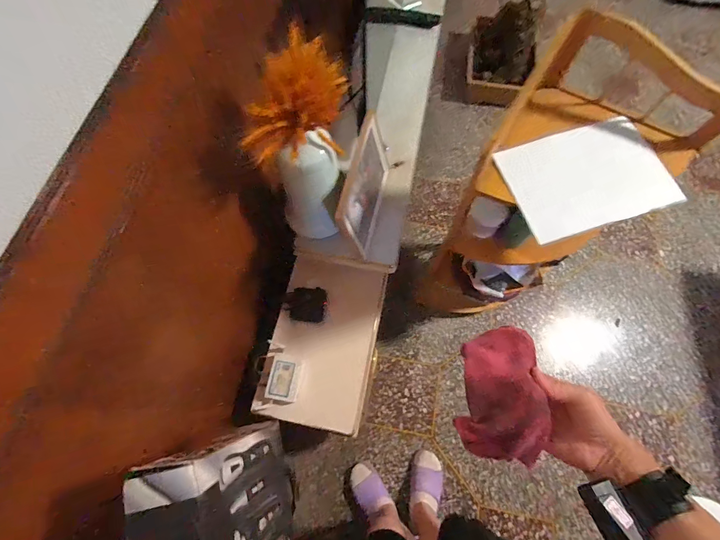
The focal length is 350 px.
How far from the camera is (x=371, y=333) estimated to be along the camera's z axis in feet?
3.96

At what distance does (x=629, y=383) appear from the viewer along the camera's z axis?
140.1 cm

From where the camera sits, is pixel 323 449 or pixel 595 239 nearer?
pixel 323 449

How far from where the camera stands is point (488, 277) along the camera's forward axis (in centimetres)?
105.4

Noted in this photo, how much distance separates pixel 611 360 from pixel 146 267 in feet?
5.52

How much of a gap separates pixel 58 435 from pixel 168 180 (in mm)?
633

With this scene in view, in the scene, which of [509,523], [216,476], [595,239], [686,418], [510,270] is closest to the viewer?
[216,476]

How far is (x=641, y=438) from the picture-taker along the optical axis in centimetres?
133.7

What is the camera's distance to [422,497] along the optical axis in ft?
4.02

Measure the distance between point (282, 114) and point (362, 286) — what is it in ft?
2.16

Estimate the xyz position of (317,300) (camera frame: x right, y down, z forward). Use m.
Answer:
(-0.142, 0.103, 1.188)

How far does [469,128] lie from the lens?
1.86 meters

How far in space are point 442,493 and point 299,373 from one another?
0.67m

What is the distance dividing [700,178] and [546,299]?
1130 millimetres

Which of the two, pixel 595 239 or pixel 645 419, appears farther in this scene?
pixel 595 239

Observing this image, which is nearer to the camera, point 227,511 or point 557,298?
point 227,511

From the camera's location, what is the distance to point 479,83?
6.024 feet

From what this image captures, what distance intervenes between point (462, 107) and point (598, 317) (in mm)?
1194

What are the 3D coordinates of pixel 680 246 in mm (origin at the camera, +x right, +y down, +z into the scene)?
(1483, -110, 1634)

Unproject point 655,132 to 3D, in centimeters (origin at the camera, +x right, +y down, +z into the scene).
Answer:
(60.1, -28.0, 71.9)

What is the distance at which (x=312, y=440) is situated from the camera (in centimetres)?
130.8

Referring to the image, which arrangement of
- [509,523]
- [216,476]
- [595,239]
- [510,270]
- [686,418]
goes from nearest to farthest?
[216,476] → [510,270] → [509,523] → [686,418] → [595,239]

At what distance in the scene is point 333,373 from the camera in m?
1.14
